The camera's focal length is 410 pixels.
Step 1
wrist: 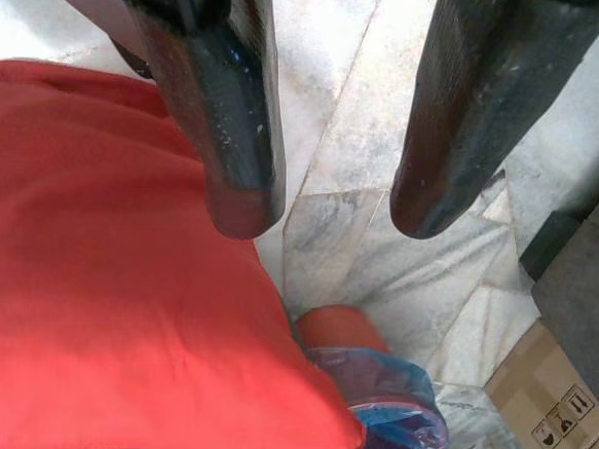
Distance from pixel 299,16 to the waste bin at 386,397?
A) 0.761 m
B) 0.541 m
B) 0.541 m
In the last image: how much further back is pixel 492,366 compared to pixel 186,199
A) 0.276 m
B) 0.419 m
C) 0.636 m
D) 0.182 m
C) 0.636 m
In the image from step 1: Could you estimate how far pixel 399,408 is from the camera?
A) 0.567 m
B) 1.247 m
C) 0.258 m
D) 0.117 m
A) 0.567 m
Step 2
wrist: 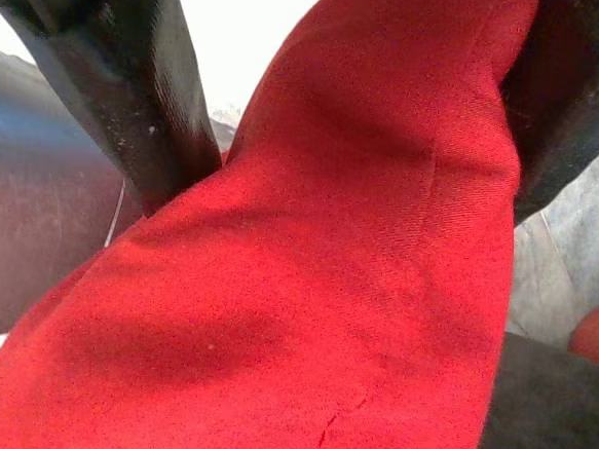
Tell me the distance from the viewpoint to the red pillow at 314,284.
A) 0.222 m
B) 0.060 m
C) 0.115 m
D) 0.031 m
B) 0.060 m
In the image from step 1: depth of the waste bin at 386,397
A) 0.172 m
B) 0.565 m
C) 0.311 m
B) 0.565 m
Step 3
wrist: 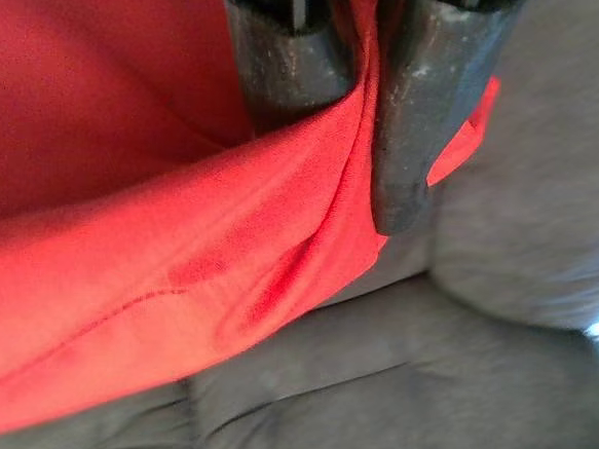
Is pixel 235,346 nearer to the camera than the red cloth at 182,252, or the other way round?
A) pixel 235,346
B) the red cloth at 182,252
B) the red cloth at 182,252
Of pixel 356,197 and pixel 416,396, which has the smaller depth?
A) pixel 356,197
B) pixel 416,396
A) pixel 356,197
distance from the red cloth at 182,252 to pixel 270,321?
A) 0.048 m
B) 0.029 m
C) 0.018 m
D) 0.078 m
B) 0.029 m
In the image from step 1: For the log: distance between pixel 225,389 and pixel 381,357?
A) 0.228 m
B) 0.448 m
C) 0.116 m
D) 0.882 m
B) 0.448 m
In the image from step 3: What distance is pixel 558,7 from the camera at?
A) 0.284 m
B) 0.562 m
A) 0.284 m
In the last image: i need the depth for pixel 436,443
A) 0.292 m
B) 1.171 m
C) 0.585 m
C) 0.585 m
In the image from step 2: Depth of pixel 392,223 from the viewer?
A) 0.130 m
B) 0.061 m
B) 0.061 m
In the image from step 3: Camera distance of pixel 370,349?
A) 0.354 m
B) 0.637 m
B) 0.637 m
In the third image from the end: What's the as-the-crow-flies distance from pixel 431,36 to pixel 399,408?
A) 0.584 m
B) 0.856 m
A) 0.584 m
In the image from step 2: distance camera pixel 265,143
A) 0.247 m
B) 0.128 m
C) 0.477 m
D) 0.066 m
D) 0.066 m
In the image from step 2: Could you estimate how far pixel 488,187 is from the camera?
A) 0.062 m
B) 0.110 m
A) 0.062 m
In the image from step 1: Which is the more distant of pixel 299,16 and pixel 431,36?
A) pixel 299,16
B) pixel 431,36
A) pixel 299,16
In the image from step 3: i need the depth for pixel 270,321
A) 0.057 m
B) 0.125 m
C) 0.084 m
C) 0.084 m
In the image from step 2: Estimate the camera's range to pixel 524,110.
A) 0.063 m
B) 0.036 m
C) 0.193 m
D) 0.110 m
A) 0.063 m
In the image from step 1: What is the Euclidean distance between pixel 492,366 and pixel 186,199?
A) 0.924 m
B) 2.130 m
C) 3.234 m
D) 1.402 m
A) 0.924 m
